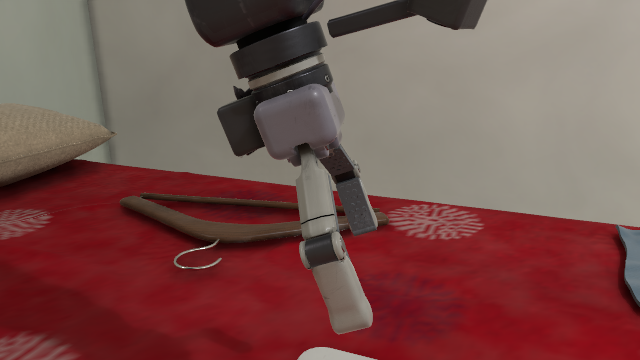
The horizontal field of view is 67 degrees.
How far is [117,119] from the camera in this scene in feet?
5.244

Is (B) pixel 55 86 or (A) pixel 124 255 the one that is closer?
(A) pixel 124 255

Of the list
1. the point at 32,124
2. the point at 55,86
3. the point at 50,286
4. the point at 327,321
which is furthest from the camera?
the point at 55,86

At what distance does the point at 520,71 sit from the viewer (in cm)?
108.9

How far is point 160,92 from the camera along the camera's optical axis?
1.498 meters

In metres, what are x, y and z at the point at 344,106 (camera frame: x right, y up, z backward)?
(0.065, 0.195, -1.276)

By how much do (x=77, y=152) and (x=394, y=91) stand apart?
0.739 metres

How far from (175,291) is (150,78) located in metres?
1.117

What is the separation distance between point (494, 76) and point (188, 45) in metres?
0.858

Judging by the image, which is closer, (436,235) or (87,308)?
(87,308)

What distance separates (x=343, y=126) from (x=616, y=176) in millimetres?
653

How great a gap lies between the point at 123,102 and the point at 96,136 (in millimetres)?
619

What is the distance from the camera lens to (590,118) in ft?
3.483

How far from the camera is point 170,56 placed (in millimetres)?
1445

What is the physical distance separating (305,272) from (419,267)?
0.139m

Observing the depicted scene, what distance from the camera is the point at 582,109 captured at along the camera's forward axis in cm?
106.3

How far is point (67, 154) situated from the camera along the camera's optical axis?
94.8 centimetres

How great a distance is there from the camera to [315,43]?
0.704 feet

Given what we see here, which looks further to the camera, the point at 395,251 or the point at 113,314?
the point at 395,251

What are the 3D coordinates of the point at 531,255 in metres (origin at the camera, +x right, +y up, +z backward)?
(0.269, -0.096, -0.611)

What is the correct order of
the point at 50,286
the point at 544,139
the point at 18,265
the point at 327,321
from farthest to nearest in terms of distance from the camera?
1. the point at 544,139
2. the point at 18,265
3. the point at 50,286
4. the point at 327,321

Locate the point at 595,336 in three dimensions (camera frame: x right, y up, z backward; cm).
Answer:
(25.7, -14.6, -44.9)

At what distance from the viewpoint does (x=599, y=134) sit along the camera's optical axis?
1064mm
